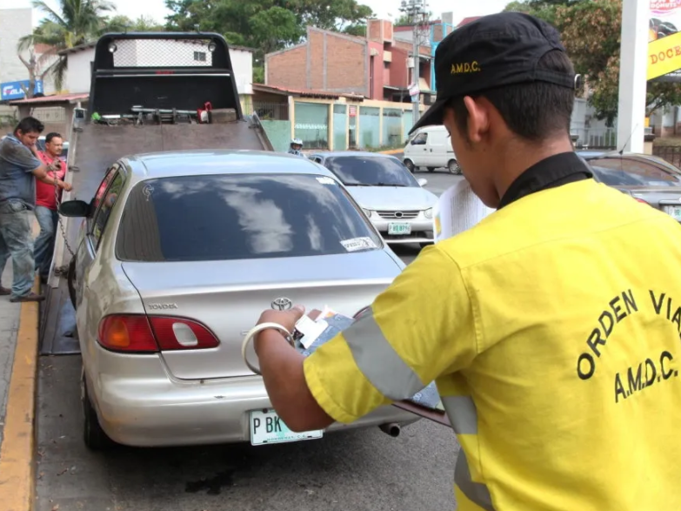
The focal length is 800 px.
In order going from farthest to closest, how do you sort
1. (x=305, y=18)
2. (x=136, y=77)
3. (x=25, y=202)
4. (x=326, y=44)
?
(x=305, y=18)
(x=326, y=44)
(x=136, y=77)
(x=25, y=202)

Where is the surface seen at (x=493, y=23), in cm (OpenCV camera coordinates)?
(28, -42, 145)

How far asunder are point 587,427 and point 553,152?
0.48m

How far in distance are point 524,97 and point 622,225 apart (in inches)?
11.3

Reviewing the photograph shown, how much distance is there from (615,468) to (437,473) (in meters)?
3.26

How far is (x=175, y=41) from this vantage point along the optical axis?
10884 mm

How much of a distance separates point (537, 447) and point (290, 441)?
2862 millimetres

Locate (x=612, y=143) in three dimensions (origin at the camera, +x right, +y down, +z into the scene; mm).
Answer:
(11984, -4940, 35041)

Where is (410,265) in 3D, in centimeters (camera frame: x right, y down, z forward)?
(12, 2, 139)

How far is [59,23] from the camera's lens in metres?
51.0

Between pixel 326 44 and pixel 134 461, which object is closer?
pixel 134 461

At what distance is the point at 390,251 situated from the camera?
4.78 metres

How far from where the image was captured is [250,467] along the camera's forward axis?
4.64 meters

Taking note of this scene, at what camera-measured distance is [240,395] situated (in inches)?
156

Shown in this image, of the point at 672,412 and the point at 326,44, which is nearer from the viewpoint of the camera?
the point at 672,412

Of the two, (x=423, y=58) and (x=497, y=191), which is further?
(x=423, y=58)

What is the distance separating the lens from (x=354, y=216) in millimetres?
4995

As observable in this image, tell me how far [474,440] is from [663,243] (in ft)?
1.63

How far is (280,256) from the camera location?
442cm

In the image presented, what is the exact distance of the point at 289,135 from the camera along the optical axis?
38121 millimetres

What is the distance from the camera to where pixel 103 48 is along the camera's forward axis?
1061cm

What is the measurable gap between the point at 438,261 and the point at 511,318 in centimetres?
15

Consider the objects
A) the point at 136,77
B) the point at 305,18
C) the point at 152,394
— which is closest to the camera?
the point at 152,394
